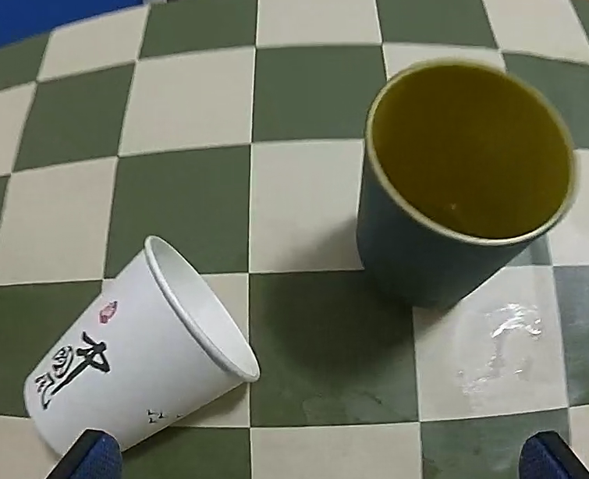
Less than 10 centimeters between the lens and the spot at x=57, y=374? No
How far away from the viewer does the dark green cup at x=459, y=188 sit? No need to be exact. I'd say 21 centimeters.
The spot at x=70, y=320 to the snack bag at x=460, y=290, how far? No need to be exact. The camera can't see the snack bag from here.
